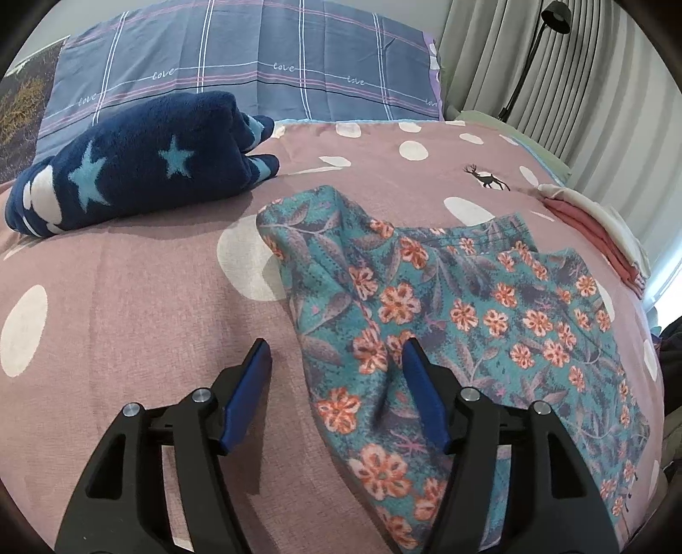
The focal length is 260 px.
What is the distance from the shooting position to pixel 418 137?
23.69 inches

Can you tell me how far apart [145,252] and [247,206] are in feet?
0.306

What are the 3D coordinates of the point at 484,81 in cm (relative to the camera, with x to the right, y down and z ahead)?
(71.4, -96.1, 86.1)

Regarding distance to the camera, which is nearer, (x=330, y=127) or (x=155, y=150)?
(x=155, y=150)

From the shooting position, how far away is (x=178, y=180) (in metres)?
0.166

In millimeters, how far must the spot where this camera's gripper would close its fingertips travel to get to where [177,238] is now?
136

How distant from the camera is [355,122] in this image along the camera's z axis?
642 mm

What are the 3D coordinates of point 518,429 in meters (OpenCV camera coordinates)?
(0.055, 0.046, 0.057)

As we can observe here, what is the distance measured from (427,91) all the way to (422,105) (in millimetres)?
82

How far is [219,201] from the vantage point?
0.670ft

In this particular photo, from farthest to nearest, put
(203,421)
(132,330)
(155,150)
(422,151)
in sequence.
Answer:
(422,151), (155,150), (132,330), (203,421)

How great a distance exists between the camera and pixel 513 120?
2.730 ft

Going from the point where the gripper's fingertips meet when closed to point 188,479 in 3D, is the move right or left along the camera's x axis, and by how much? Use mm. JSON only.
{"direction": "left", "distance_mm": 34}

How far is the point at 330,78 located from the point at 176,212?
77.3cm

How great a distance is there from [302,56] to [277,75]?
0.123m

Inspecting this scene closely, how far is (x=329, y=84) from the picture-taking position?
676 mm

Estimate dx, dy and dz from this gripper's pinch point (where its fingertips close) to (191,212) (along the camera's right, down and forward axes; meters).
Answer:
(-0.121, -0.090, 0.058)

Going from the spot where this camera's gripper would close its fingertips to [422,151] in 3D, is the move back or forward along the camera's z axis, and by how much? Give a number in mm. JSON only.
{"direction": "forward", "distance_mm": 423}

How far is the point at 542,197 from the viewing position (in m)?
0.405

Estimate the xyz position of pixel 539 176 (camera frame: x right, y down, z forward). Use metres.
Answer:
(0.568, -0.287, 0.538)

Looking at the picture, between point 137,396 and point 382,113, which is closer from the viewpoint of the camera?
point 137,396

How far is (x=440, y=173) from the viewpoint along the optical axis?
0.499 m

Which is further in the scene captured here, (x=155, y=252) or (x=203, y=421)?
(x=155, y=252)

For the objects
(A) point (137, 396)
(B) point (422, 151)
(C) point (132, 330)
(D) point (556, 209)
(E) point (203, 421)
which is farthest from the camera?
(B) point (422, 151)

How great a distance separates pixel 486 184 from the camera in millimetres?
482

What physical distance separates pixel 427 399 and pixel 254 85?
2.654 ft
